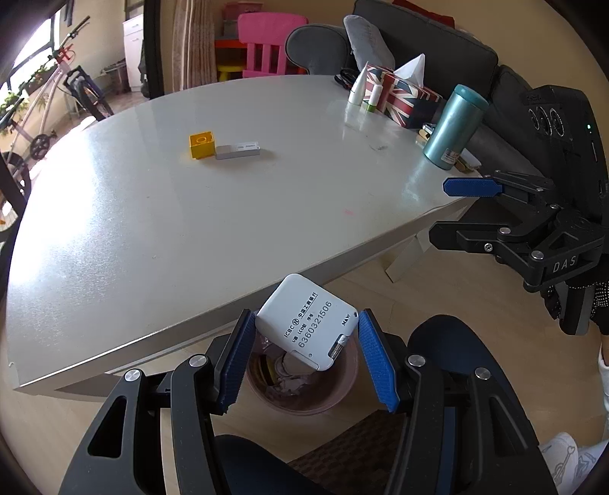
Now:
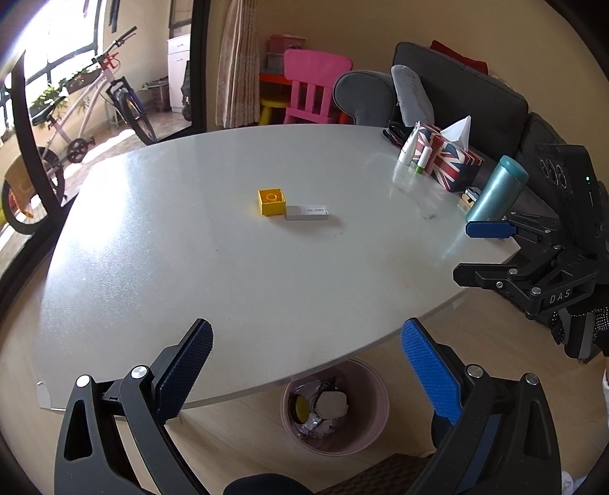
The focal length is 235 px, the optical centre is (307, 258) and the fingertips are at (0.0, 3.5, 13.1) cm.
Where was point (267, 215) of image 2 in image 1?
[198, 158]
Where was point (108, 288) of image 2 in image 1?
[72, 266]
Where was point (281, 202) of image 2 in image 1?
[209, 142]
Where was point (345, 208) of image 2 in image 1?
[284, 145]
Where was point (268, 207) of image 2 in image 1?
[197, 149]
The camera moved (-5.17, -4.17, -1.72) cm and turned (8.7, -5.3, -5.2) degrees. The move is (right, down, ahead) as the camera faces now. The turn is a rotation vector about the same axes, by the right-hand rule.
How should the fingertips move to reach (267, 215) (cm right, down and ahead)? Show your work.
In image 1: (198, 158)
Lens distortion: too large to triangulate
Estimated depth ≈ 30.8 cm
Right of the camera ≈ -5.4 cm
Down from the camera ≈ -5.7 cm
From the fingertips = (right, down, depth) - fingertips = (-5.4, -5.7, 30.8) - (0.0, 3.5, 13.1) = (-5.4, -9.2, 17.7) cm
Would the fingertips close on that exact spot? no
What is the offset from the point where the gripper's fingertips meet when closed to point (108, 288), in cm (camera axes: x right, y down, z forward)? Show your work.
In image 1: (72, 266)
Lens distortion: too large to triangulate
Estimated depth ≈ 20.2 cm
Right of the camera ≈ -23.7 cm
Down from the camera ≈ 3.6 cm
From the fingertips = (right, down, depth) - fingertips = (-23.7, 3.6, 20.2) - (0.0, 3.5, 13.1) = (-23.7, 0.1, 7.1) cm
Would the fingertips close on that exact spot? no
